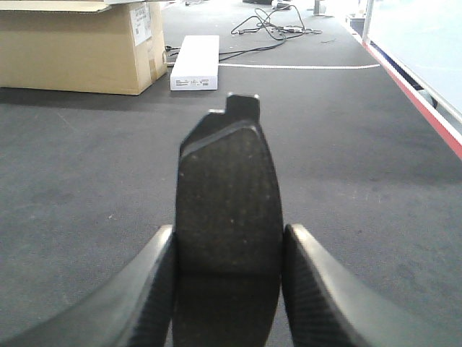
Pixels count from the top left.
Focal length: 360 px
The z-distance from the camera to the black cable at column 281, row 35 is 174.3 centimeters.
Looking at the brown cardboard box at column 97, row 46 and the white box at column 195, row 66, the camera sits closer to the brown cardboard box.
